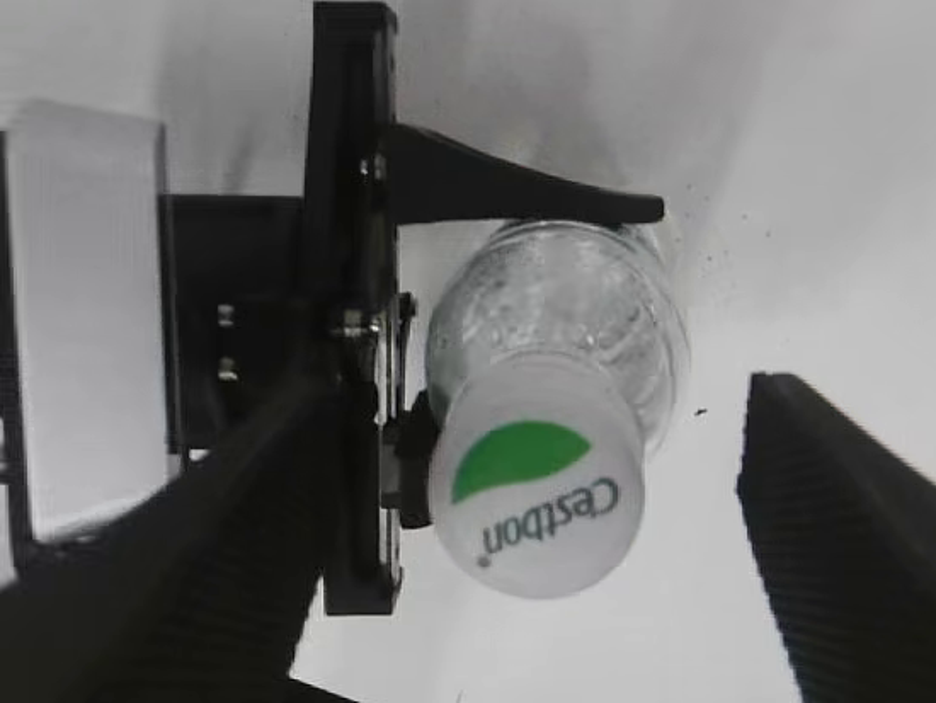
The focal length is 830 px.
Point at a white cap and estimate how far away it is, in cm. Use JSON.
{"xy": [535, 491], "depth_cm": 12.0}
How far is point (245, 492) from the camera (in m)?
0.089
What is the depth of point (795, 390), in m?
0.111
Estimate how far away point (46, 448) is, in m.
0.140
